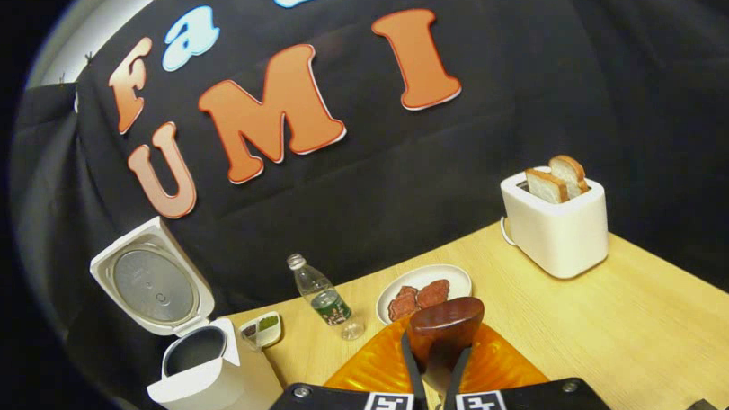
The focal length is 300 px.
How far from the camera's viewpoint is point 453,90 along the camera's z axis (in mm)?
661

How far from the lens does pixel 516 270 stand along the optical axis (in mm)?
490

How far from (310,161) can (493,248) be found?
0.514m

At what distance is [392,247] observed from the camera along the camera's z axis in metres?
0.819

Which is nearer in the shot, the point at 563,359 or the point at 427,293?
the point at 563,359

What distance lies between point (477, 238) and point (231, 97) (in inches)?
30.57

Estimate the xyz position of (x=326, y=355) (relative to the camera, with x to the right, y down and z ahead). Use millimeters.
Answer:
(-95, 342, 511)

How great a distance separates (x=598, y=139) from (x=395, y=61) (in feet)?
2.196

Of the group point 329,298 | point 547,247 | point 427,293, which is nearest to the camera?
point 547,247

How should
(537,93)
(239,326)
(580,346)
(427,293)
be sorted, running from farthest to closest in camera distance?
(239,326) → (537,93) → (427,293) → (580,346)

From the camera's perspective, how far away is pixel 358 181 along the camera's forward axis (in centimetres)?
75.5

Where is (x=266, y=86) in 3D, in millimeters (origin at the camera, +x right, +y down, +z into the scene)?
(-275, -337, 671)

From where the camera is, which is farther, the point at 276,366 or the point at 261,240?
the point at 261,240

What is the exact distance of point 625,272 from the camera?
12.22 inches

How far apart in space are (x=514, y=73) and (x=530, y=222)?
19.47 inches

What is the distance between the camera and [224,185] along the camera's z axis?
77.3 centimetres

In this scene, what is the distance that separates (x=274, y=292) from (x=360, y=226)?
415mm

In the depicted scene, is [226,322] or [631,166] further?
[631,166]

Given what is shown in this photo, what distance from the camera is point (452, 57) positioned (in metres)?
0.630

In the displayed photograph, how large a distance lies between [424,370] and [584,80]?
92.9 centimetres

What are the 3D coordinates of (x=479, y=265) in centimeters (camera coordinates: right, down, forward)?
(23.8, 15.1, 56.7)

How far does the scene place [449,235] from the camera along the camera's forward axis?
798 millimetres

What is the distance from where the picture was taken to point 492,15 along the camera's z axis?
1.879 ft
